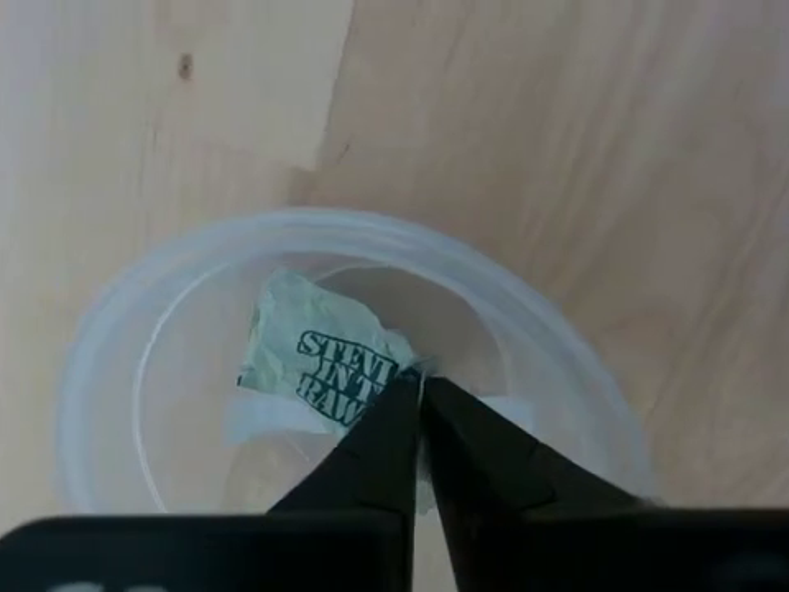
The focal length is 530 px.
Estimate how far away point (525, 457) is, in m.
0.070
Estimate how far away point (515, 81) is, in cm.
11.3
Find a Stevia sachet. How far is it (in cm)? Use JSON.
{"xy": [313, 356], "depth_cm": 13.1}
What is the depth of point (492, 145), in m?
0.118
